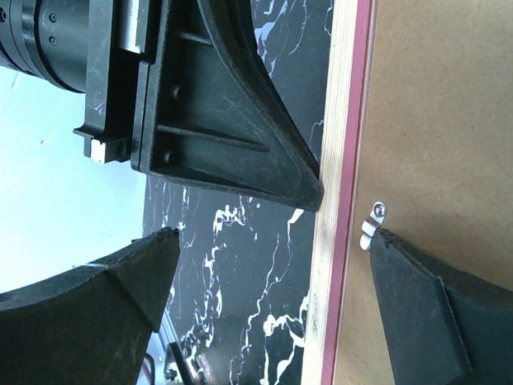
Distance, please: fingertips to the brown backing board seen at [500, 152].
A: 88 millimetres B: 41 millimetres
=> A
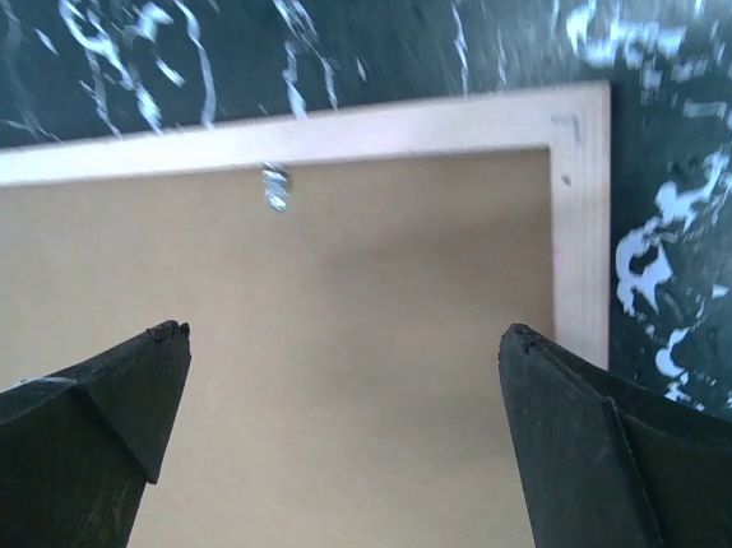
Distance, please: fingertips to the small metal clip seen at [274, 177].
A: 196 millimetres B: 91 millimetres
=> B
